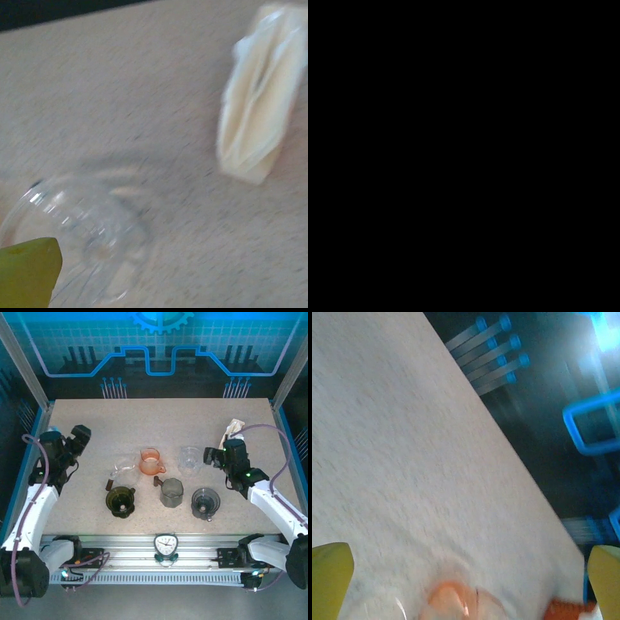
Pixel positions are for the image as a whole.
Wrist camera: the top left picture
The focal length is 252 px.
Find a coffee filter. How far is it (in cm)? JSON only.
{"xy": [266, 96], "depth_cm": 21.1}
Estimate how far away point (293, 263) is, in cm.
22.9
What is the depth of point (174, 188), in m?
0.279
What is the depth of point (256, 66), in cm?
20.8
